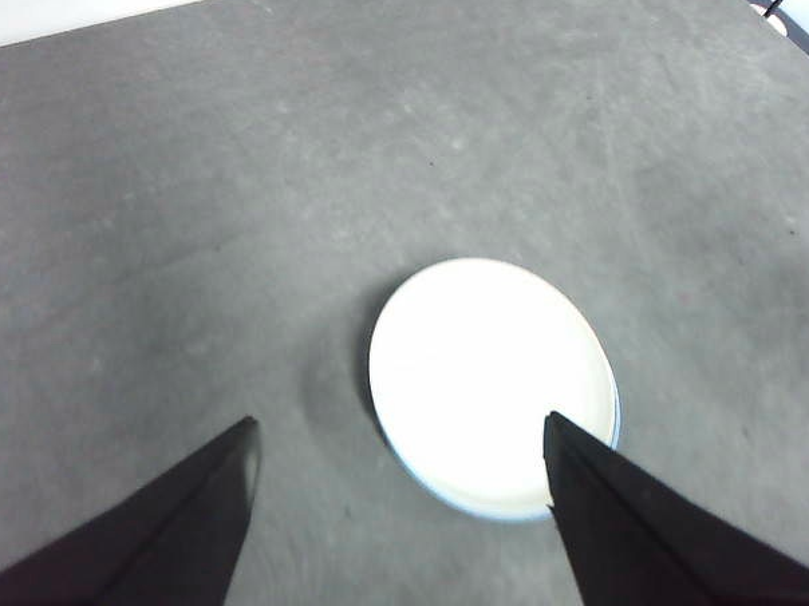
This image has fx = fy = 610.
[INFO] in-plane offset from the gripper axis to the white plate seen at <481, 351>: 2.5 inches right; 6.2 inches down
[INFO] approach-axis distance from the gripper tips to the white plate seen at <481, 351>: 13.7 inches
